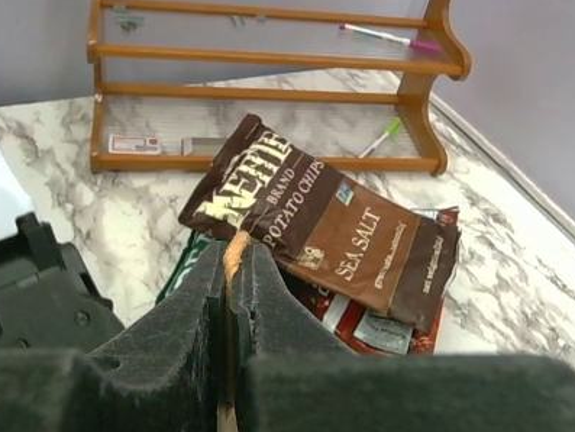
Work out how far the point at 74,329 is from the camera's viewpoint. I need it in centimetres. Approximately 25.4 centimetres.
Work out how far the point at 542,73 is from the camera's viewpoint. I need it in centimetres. Approximately 81.9 centimetres.
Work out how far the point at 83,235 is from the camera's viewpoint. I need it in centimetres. Approximately 64.4 centimetres.
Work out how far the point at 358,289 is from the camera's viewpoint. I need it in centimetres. Approximately 54.0 centimetres.
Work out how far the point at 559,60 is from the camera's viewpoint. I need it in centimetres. Approximately 78.9 centimetres.
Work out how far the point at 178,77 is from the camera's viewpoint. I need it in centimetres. Approximately 89.6 centimetres.
